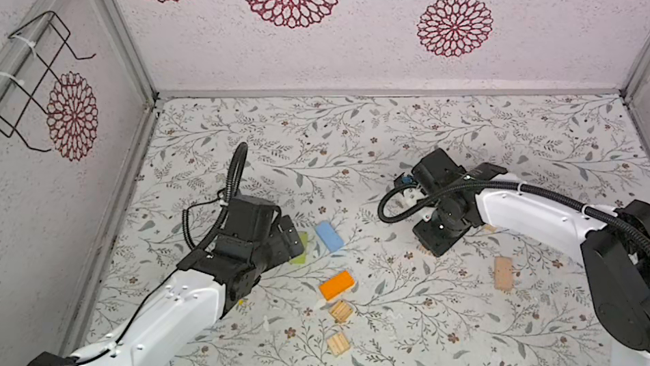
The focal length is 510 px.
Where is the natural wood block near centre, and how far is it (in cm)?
(341, 311), 88.4 cm
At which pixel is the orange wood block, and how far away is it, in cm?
(331, 288), 92.2 cm
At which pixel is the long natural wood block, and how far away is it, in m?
(503, 265), 0.948 m
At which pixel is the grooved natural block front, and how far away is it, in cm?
(338, 343), 85.1 cm
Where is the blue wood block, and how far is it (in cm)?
(331, 238), 98.3 cm
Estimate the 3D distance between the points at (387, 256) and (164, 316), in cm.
50.7
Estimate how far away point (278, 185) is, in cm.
107.1
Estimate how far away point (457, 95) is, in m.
1.254
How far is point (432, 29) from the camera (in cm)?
115.8
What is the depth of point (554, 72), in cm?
126.0
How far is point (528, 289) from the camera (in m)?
0.927
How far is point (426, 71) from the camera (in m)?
1.248
